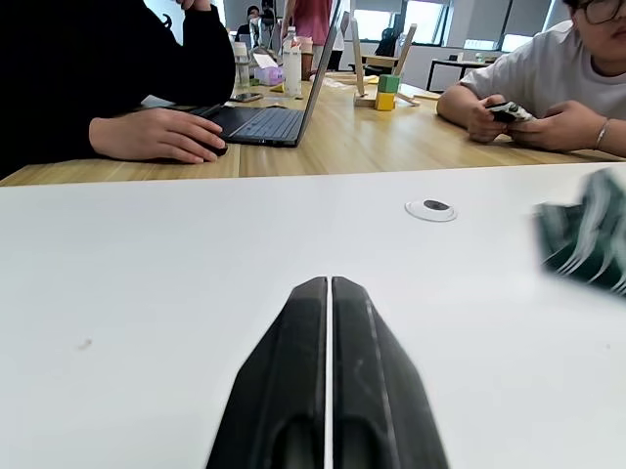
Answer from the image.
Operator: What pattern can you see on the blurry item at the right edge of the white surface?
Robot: white stripes on dark green
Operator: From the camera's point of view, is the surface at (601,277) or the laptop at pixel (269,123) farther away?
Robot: the laptop at pixel (269,123)
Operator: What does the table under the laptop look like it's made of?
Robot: It appears to be made of light-coloured wood or a wood-look laminate.
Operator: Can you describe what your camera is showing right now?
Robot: Your black gripper jaws point over a white surface with a small round fitting and a dark green striped item on it, while two people sit beyond it at a wooden table, one by a laptop and the other holding something in both hands.
